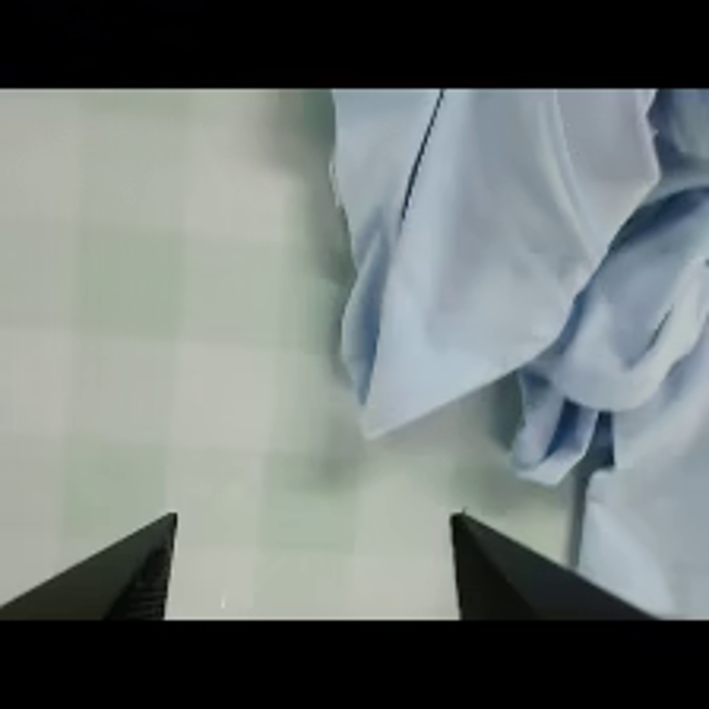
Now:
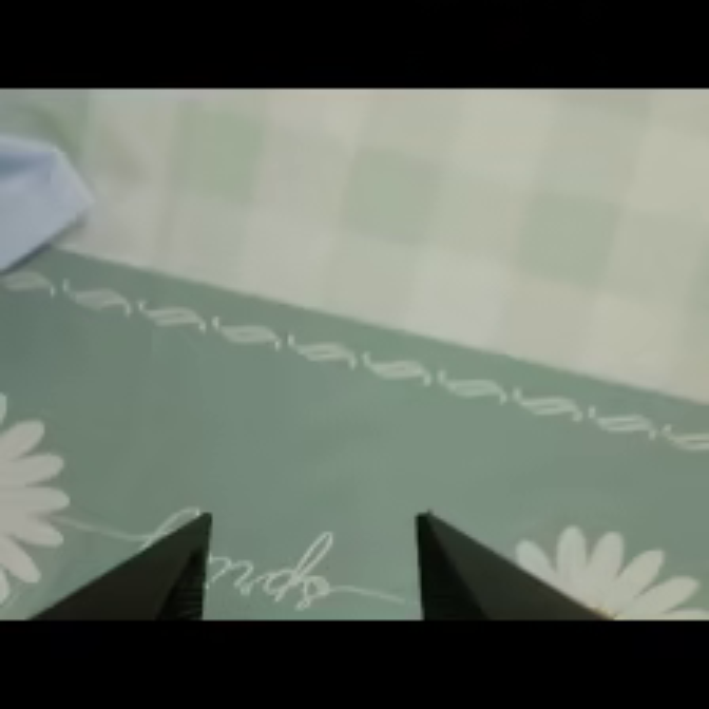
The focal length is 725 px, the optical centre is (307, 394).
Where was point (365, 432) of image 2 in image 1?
out of view
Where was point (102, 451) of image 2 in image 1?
out of view
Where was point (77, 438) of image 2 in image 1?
out of view
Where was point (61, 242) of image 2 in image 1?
out of view
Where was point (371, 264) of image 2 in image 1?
hidden
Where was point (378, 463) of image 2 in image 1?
out of view
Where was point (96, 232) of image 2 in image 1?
out of view
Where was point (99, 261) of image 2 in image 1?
out of view
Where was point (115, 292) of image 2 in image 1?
out of view
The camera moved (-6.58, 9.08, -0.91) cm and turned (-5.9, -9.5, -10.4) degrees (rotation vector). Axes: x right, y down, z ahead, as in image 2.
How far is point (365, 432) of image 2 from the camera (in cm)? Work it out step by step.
Same point in image 1: out of view, so can't triangulate
Estimated depth ≈ 34.1 cm
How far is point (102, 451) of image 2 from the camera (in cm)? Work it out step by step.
Same point in image 1: out of view, so can't triangulate
Estimated depth ≈ 35.0 cm
